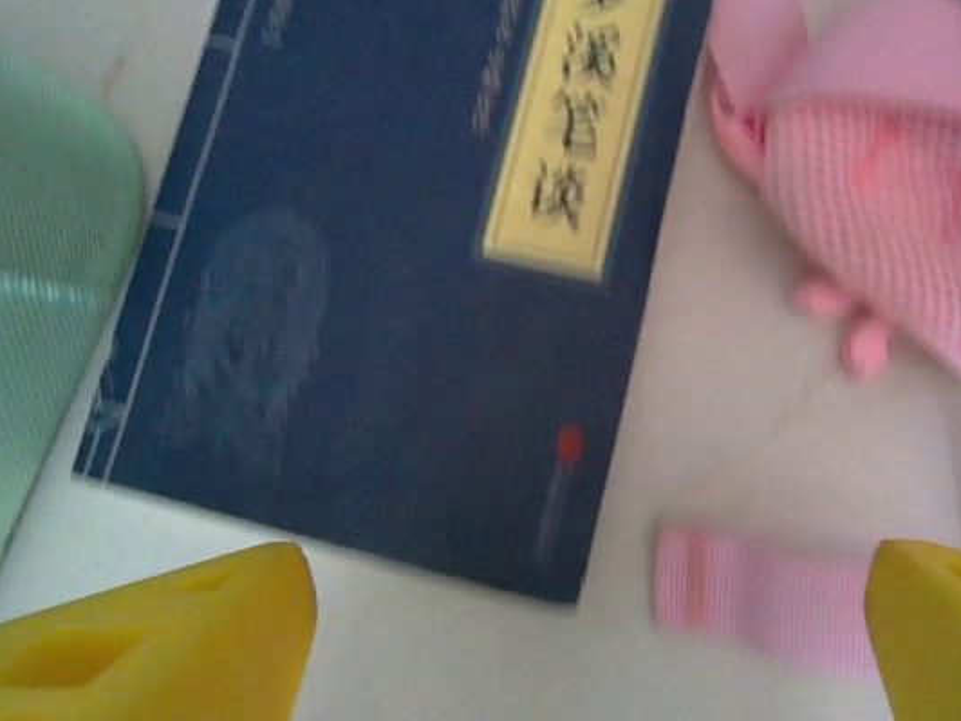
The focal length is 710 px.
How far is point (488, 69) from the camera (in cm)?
18.1
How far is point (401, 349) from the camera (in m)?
0.173
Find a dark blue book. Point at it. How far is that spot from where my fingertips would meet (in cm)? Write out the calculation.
Where the fingertips would meet: pixel (589, 579), depth ~ 9.4 cm
Dark blue book: pixel (385, 306), depth ~ 17.5 cm
Ahead = object depth - fingertip depth = 17.5 - 9.4 = 8.1 cm
Right of the fingertips ~ -4.9 cm
Down from the fingertips ~ -3.7 cm
Total distance = sqrt(ahead**2 + right**2 + down**2) = sqrt(8.1**2 + (-4.9)**2 + (-3.7)**2) = 10.2 cm
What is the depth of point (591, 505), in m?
0.165
